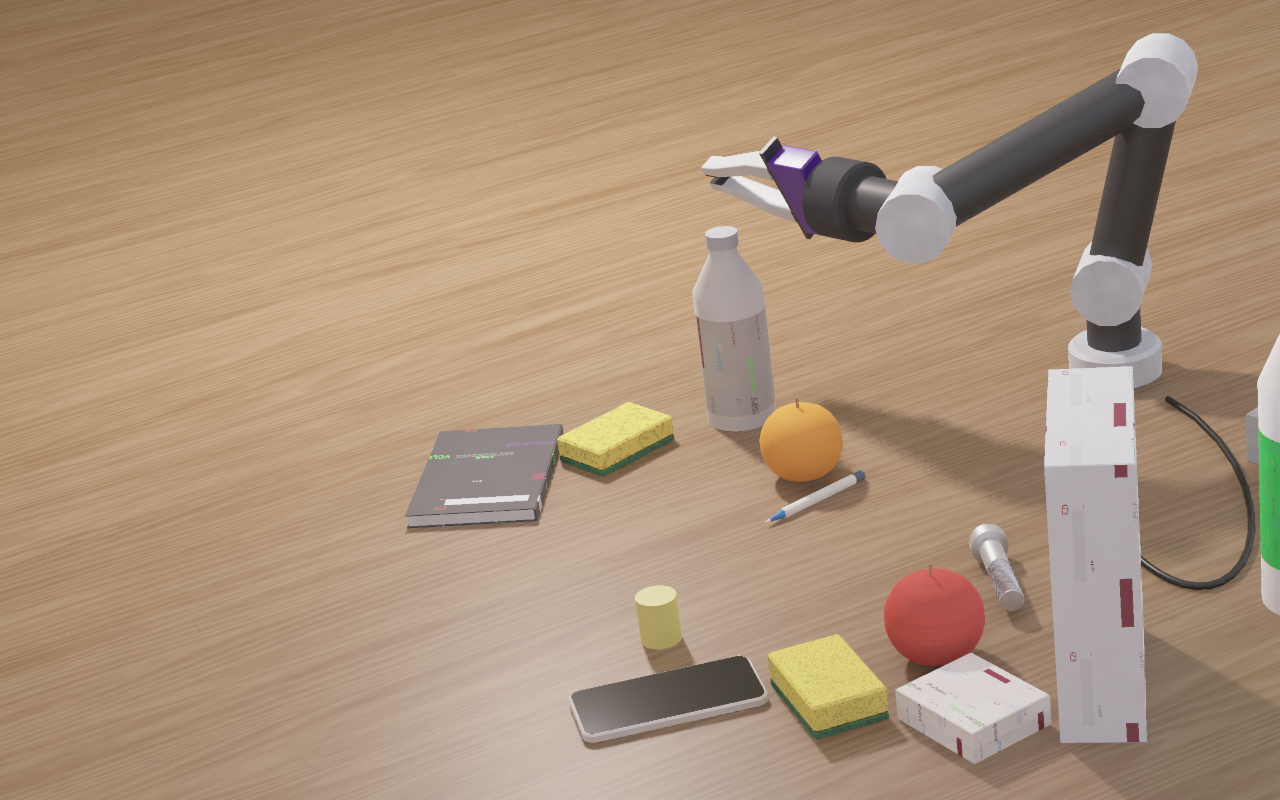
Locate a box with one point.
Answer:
[973,707]

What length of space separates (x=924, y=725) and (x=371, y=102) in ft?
6.050

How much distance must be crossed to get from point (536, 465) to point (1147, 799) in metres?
0.762

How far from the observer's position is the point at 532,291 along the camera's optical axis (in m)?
2.753

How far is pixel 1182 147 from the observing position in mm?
2921

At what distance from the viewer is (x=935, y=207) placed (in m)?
2.170

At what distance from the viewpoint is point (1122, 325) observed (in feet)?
7.647

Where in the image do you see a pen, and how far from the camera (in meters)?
(818, 496), 2.207 meters

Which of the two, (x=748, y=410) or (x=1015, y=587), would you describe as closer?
(x=1015, y=587)

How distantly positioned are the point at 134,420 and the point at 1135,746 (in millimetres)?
1176

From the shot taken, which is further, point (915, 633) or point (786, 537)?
point (786, 537)

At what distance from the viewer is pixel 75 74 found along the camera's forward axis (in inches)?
148.99

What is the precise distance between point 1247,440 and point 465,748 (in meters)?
0.748

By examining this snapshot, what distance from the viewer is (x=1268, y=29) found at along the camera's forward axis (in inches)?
129.43

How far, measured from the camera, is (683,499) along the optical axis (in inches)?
88.53

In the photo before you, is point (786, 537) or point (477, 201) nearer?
point (786, 537)

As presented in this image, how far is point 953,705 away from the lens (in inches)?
72.18

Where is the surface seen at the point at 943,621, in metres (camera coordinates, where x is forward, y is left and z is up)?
(1.896, -0.230, -0.168)

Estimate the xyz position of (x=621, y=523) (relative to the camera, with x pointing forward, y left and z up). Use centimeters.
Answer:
(222.0, 1.6, -10.9)
